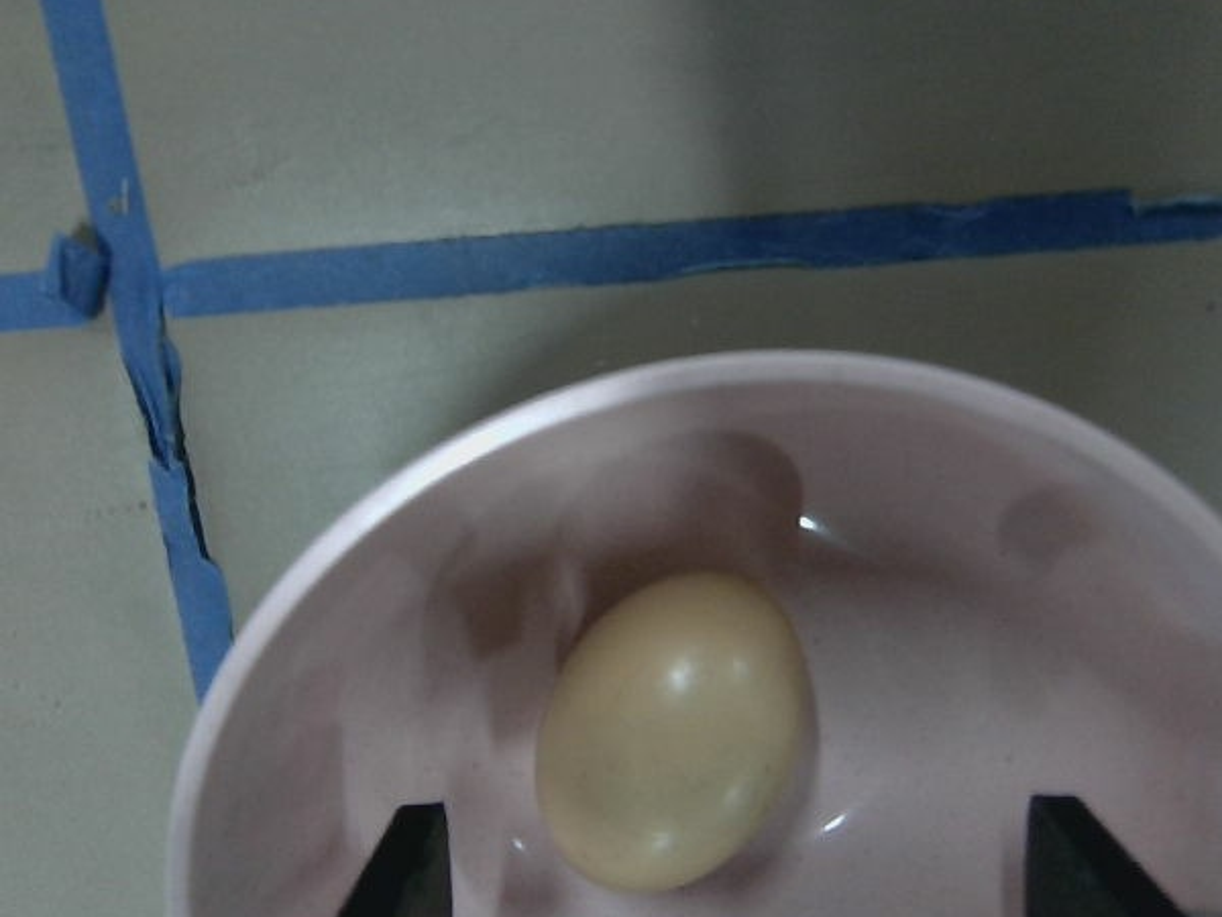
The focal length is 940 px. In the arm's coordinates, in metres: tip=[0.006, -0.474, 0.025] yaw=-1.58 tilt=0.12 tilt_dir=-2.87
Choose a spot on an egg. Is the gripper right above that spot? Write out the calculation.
Egg: pixel (679, 726)
Spot straight below the gripper: (730, 825)
Offset right in the image ≈ -0.009 m
Offset up in the image ≈ 0.023 m
Image right, in the arm's axes = (cos(yaw), sin(yaw)) = (cos(-1.58), sin(-1.58)) = (-0.009, -1.000)
Image up, in the arm's axes = (-sin(yaw), cos(yaw)) = (1.000, -0.009)
Move = offset right × image right + offset up × image up = -0.009 × (-0.009, -1.000) + 0.023 × (1.000, -0.009) = (0.023, 0.009) m
Goal = tip + move = (0.006, -0.474) + (0.023, 0.009) = (0.029, -0.465) m
Distance to move = √(0.023² + 0.009²) = 0.025 m
Lined up (within 0.02 m)? 0.025 ≥ 0.02, so no
